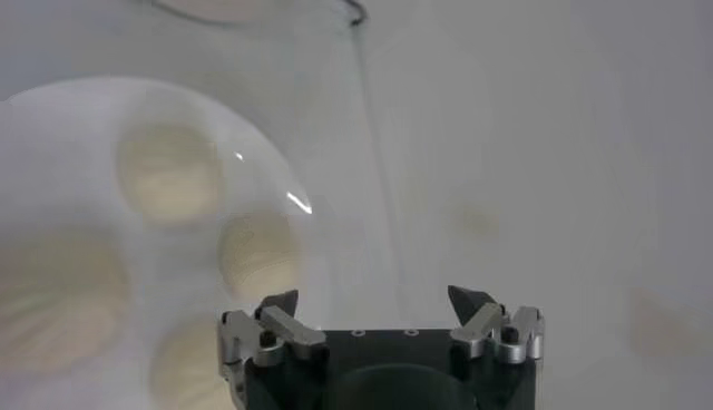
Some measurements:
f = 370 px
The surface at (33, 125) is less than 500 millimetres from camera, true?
yes

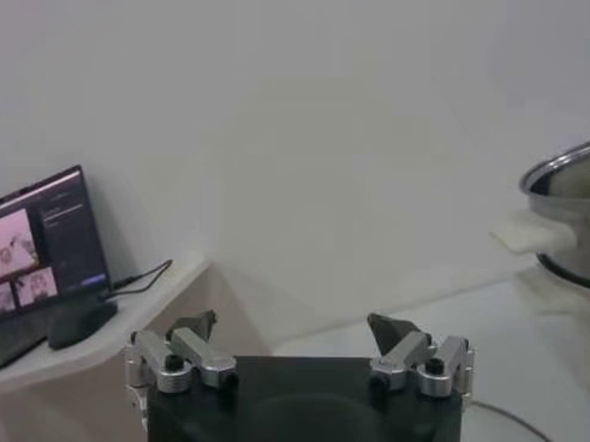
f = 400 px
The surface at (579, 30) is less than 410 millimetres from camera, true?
no

